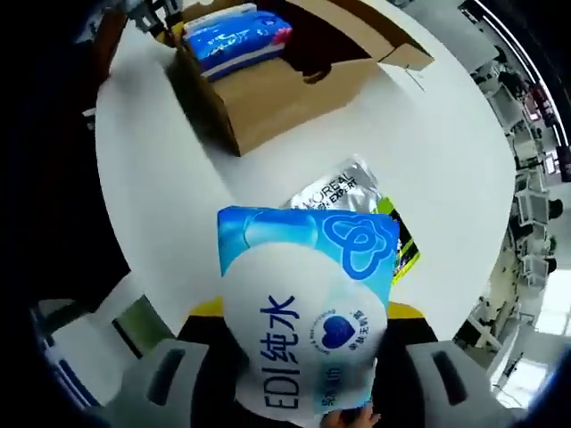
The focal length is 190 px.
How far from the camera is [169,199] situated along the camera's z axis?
174 millimetres

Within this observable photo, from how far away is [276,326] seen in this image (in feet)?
0.213

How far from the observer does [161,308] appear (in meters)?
0.162

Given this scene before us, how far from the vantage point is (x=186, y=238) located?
0.175 m

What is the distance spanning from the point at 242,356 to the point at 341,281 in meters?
0.057

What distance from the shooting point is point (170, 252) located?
0.170m

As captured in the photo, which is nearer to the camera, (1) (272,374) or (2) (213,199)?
(1) (272,374)

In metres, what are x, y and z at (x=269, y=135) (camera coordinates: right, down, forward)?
(-0.031, -0.087, 0.183)

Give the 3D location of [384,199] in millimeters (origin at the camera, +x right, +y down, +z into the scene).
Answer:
(104, -23, 210)

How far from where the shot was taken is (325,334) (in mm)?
64

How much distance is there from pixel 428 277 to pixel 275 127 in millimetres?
285

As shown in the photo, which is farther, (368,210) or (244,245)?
(368,210)

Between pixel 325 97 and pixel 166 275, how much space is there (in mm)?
259

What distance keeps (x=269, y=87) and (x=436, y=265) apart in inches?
12.03

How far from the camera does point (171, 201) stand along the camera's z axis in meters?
0.174

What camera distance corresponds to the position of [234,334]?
0.066 m

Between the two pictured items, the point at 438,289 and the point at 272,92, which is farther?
the point at 438,289

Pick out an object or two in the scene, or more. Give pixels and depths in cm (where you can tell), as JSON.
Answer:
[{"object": "blue pack", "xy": [234, 37]}, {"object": "soft blue-and-white wipes pack", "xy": [308, 302], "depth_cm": 6.6}, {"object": "silver foil sachet", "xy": [343, 189], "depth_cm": 20.2}, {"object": "table", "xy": [161, 196], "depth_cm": 17.2}]
